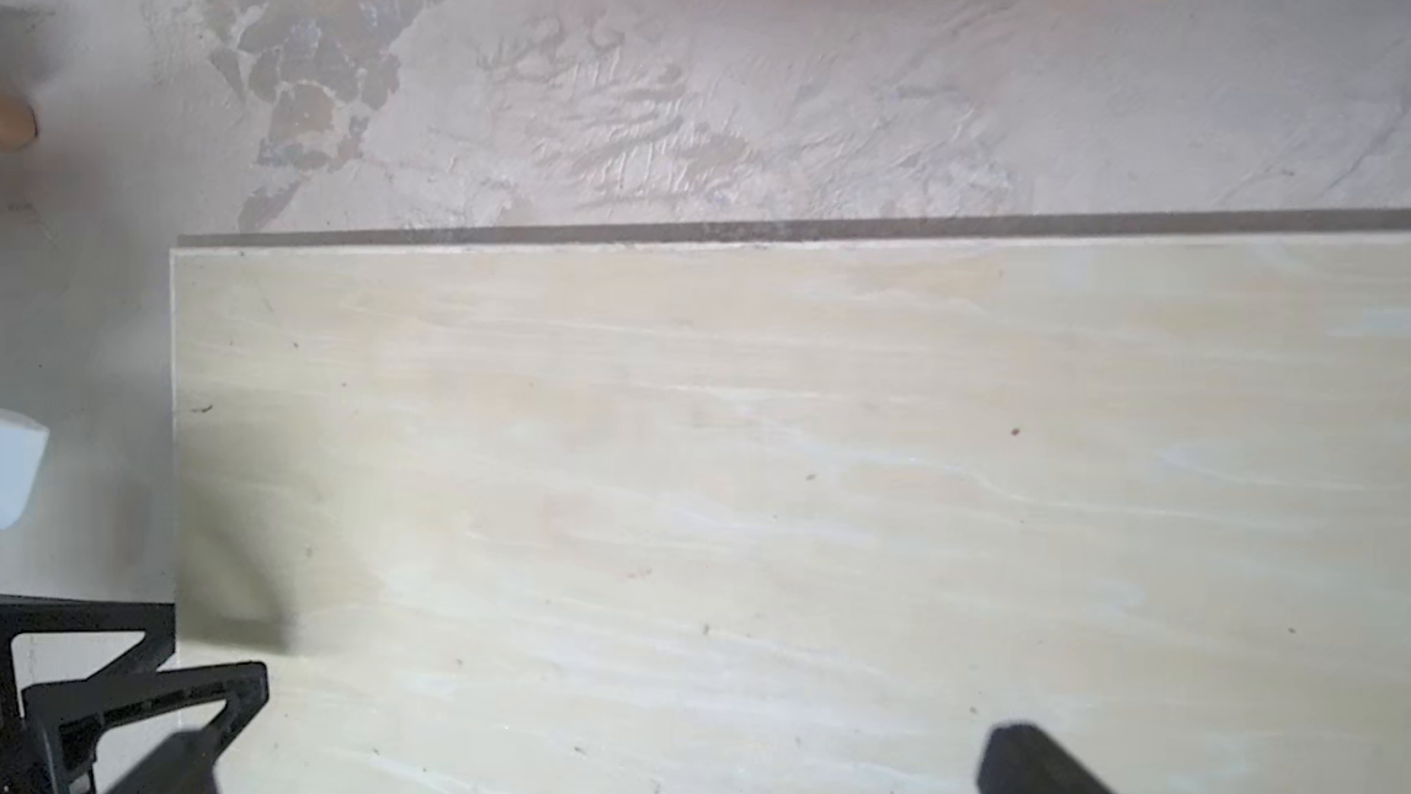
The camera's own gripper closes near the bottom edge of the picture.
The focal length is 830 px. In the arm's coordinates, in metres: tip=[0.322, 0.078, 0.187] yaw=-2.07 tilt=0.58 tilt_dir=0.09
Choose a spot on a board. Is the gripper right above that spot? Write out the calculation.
Board: pixel (651, 537)
Spot straight below the gripper: (795, 498)
Error right in the picture: about -0.046 m
Error up in the picture: about -0.016 m
Picture right, in the arm's axes = (cos(yaw), sin(yaw)) = (cos(-2.07), sin(-2.07)) = (-0.479, -0.878)
Picture up, in the arm's axes = (-sin(yaw), cos(yaw)) = (0.878, -0.479)
Move = error right * picture right + error up * picture up = -0.046 * (-0.479, -0.878) + (-0.016) * (0.878, -0.479) = (0.008, 0.048) m
Goal = tip + move = (0.322, 0.078) + (0.008, 0.048) = (0.330, 0.126) m
Length of the move = sqrt(0.008^2 + 0.048^2) = 0.049 m
Lined up (within 0.02 m)? 0.049 >= 0.02, so no
